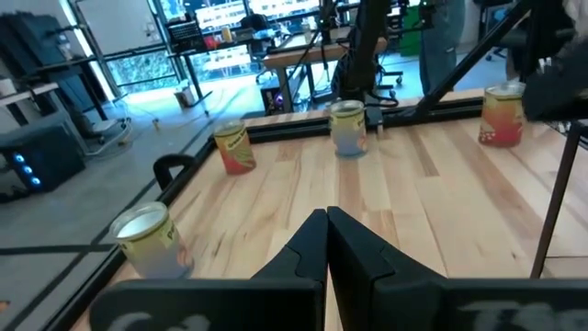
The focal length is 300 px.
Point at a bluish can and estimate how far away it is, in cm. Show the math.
Location: (347, 116)
Edges: (346, 100), (350, 157)
Apparent size = sqrt((350 - 346)^2 + (157 - 100)^2) = 57 px
Physical size ≈ 11.1 cm
Depth = focal length * physical size / apparent size = 300 * 11.1 / 57 = 58.4 cm
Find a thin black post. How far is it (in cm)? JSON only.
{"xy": [568, 155], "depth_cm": 22.2}
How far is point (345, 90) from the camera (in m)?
0.640
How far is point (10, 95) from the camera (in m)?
2.655
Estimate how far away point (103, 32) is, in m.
4.076
